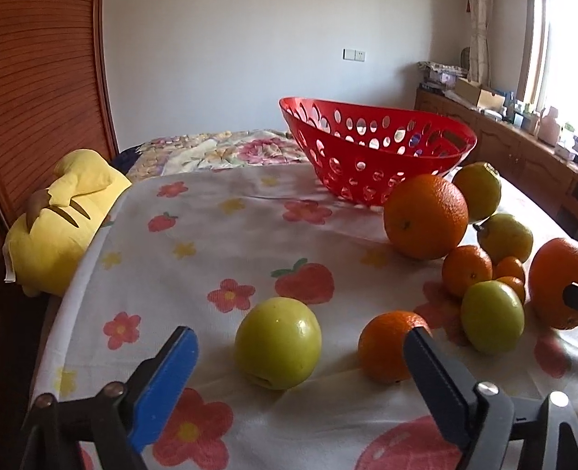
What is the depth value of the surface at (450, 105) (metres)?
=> The camera is 1.607 metres from the surface at (450, 105).
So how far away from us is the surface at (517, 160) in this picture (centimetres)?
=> It's about 111.6 centimetres away.
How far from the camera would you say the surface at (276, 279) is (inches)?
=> The camera is 8.9 inches from the surface at (276, 279).
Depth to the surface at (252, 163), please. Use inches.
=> Its depth is about 42.5 inches.
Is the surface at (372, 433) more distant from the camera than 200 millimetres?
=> No.
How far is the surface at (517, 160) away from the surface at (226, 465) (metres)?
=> Around 1.703 metres.
